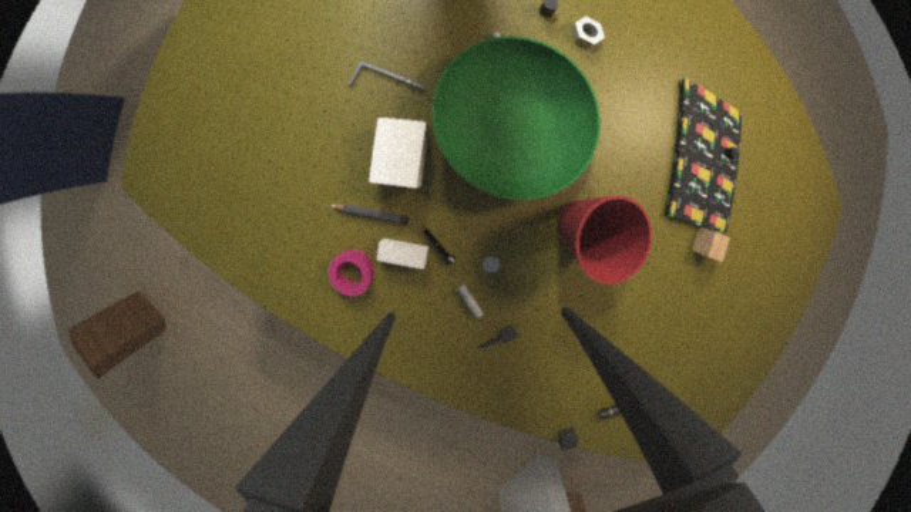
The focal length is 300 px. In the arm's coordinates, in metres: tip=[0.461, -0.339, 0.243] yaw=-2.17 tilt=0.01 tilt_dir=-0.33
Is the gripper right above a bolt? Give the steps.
Bolt: at (439, 248)
Going straight down, the gripper lands at: (467, 238)
Error right in the picture ~ -0.031 m
Error up in the picture ~ -0.008 m
Picture right, in the arm's axes = (cos(yaw), sin(yaw)) = (cos(-2.17), sin(-2.17)) = (-0.564, -0.826)
Picture up, in the arm's axes = (-sin(yaw), cos(yaw)) = (0.826, -0.564)
Move = error right * picture right + error up * picture up = -0.031 * (-0.564, -0.826) + (-0.008) * (0.826, -0.564) = (0.011, 0.030) m
New position = tip + move = (0.461, -0.339) + (0.011, 0.030) = (0.472, -0.309) m
Distance to move = sqrt(0.011**2 + 0.030**2) = 0.032 m
Lined up (within 0.02 m)? 0.032 >= 0.02, so no
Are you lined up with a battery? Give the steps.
Battery: at (469, 300)
Going straight down, the gripper lands at: (467, 238)
Error right in the picture ~ 0.000 m
Error up in the picture ~ -0.069 m
Picture right, in the arm's axes = (cos(yaw), sin(yaw)) = (cos(-2.17), sin(-2.17)) = (-0.564, -0.826)
Picture up, in the arm's axes = (-sin(yaw), cos(yaw)) = (0.826, -0.564)
Move = error right * picture right + error up * picture up = 0.000 * (-0.564, -0.826) + (-0.069) * (0.826, -0.564) = (-0.057, 0.039) m
New position = tip + move = (0.461, -0.339) + (-0.057, 0.039) = (0.404, -0.300) m
Distance to move = sqrt((-0.057)**2 + 0.039**2) = 0.069 m
Lined up (within 0.02 m)? 0.069 >= 0.02, so no
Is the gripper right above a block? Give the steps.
Block: at (402, 253)
Going straight down, the gripper lands at: (467, 238)
Error right in the picture ~ -0.070 m
Error up in the picture ~ -0.010 m
Picture right, in the arm's axes = (cos(yaw), sin(yaw)) = (cos(-2.17), sin(-2.17)) = (-0.564, -0.826)
Picture up, in the arm's axes = (-sin(yaw), cos(yaw)) = (0.826, -0.564)
Move = error right * picture right + error up * picture up = -0.070 * (-0.564, -0.826) + (-0.010) * (0.826, -0.564) = (0.031, 0.063) m
New position = tip + move = (0.461, -0.339) + (0.031, 0.063) = (0.492, -0.276) m
Distance to move = sqrt(0.031**2 + 0.063**2) = 0.070 m
Lined up (within 0.02 m)? 0.070 >= 0.02, so no
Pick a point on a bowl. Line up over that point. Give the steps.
Bowl: at (515, 117)
Going straight down, the gripper lands at: (467, 238)
Error right in the picture ~ 0.054 m
Error up in the picture ~ 0.132 m
Picture right, in the arm's axes = (cos(yaw), sin(yaw)) = (cos(-2.17), sin(-2.17)) = (-0.564, -0.826)
Picture up, in the arm's axes = (-sin(yaw), cos(yaw)) = (0.826, -0.564)
Move = error right * picture right + error up * picture up = 0.054 * (-0.564, -0.826) + 0.132 * (0.826, -0.564) = (0.079, -0.119) m
New position = tip + move = (0.461, -0.339) + (0.079, -0.119) = (0.540, -0.458) m
Distance to move = sqrt(0.079**2 + (-0.119)**2) = 0.143 m
Already lined up (within 0.02 m)? 0.143 >= 0.02, so no
